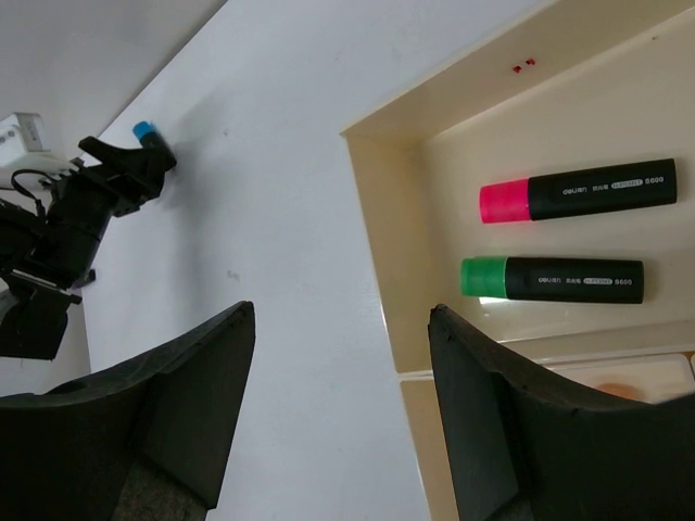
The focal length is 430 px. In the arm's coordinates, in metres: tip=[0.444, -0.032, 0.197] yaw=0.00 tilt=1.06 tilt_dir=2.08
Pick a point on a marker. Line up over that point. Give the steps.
Marker: pixel (637, 185)
Where the gripper would land: (513, 287)
Gap right in the picture ≈ 0.065 m
Gap up in the picture ≈ 0.057 m
Picture right, in the arm's axes = (cos(yaw), sin(yaw)) = (cos(0.00), sin(0.00)) = (1.000, 0.000)
Picture up, in the arm's axes = (-sin(yaw), cos(yaw)) = (0.000, 1.000)
Move = gap right × picture right + gap up × picture up = 0.065 × (1.000, 0.000) + 0.057 × (0.000, 1.000) = (0.065, 0.057) m
Goal = tip + move = (0.444, -0.032) + (0.065, 0.057) = (0.509, 0.025) m
Distance to move = √(0.065² + 0.057²) = 0.086 m
Lined up already (within 0.02 m)? 0.086 ≥ 0.02, so no
